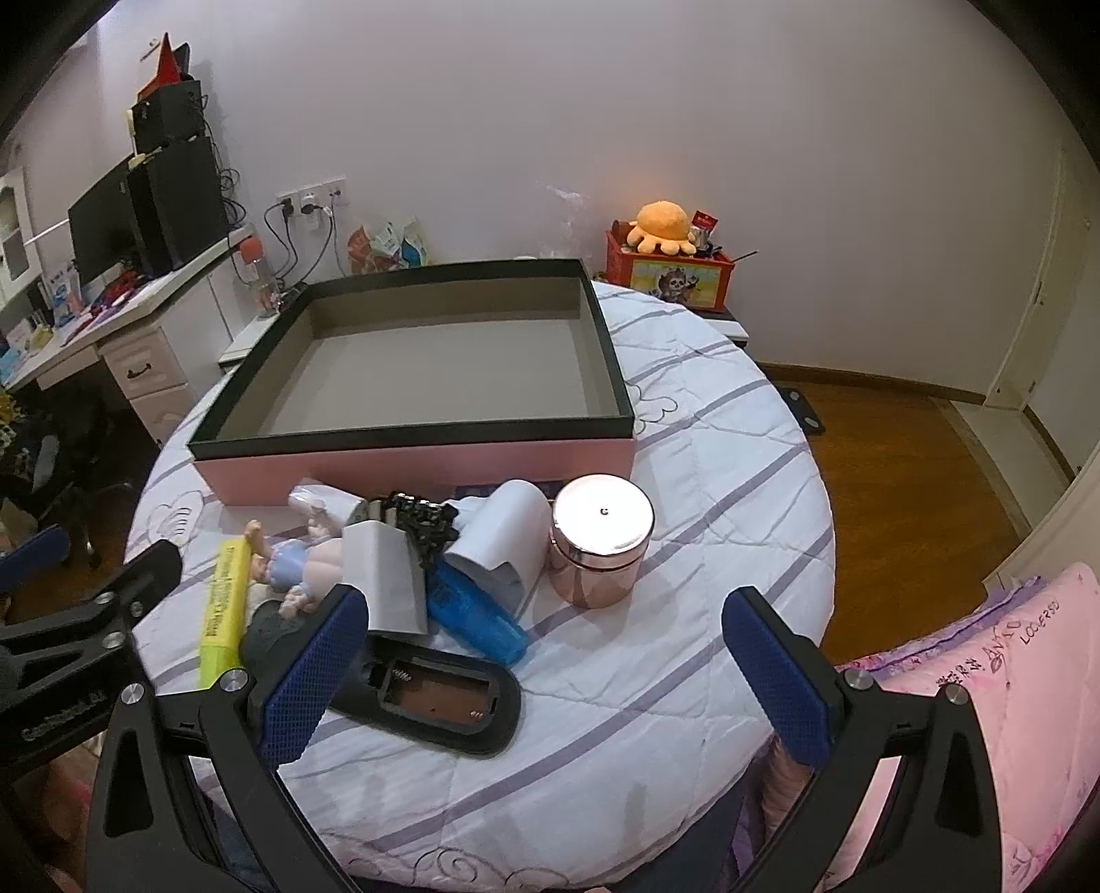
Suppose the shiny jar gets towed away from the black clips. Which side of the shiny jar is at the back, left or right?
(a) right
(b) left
b
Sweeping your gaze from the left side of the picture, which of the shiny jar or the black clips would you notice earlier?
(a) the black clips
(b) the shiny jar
a
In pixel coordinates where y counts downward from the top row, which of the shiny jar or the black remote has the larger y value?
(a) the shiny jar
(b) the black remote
b
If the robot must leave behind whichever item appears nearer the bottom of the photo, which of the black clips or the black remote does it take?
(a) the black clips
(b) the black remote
a
